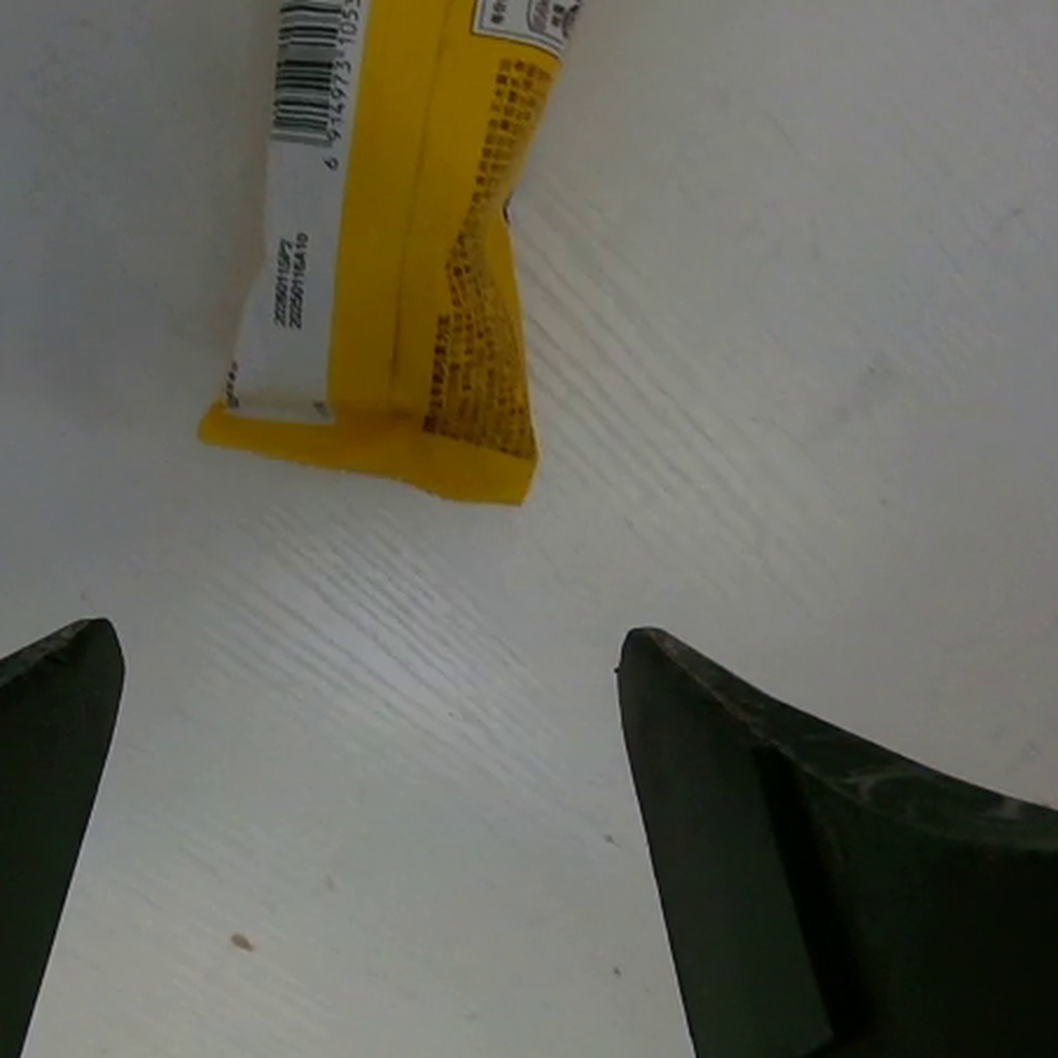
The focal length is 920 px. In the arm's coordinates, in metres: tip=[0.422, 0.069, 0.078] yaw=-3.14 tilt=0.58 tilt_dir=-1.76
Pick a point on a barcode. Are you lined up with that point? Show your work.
Barcode: at (325, 45)
Spot straight below the gripper: (343, 538)
Error right in the picture ~ -0.003 m
Error up in the picture ~ 0.093 m
Picture right, in the arm's axes = (cos(yaw), sin(yaw)) = (cos(-3.14), sin(-3.14)) = (-1.000, -0.002)
Picture up, in the arm's axes = (-sin(yaw), cos(yaw)) = (0.002, -1.000)
Move = error right * picture right + error up * picture up = -0.003 * (-1.000, -0.002) + 0.093 * (0.002, -1.000) = (0.003, -0.093) m
Goal = tip + move = (0.422, 0.069) + (0.003, -0.093) = (0.425, -0.024) m
Length of the move = sqrt(0.003**2 + (-0.093)**2) = 0.093 m
Lined up (within 0.02 m)? 0.093 >= 0.02, so no
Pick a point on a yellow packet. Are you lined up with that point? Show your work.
Yellow packet: at (451, 281)
Spot straight below the gripper: (343, 538)
Error right in the picture ~ 0.018 m
Error up in the picture ~ 0.056 m
Picture right, in the arm's axes = (cos(yaw), sin(yaw)) = (cos(-3.14), sin(-3.14)) = (-1.000, -0.002)
Picture up, in the arm's axes = (-sin(yaw), cos(yaw)) = (0.002, -1.000)
Move = error right * picture right + error up * picture up = 0.018 * (-1.000, -0.002) + 0.056 * (0.002, -1.000) = (-0.018, -0.056) m
Goal = tip + move = (0.422, 0.069) + (-0.018, -0.056) = (0.404, 0.013) m
Length of the move = sqrt((-0.018)**2 + (-0.056)**2) = 0.059 m
Lined up (within 0.02 m)? 0.059 >= 0.02, so no
